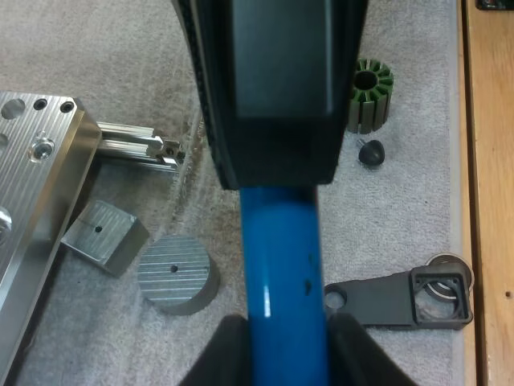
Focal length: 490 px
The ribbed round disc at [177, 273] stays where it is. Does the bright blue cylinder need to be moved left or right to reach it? Left
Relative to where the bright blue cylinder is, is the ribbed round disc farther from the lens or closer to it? Farther
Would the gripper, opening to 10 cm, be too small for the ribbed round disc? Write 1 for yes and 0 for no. 0
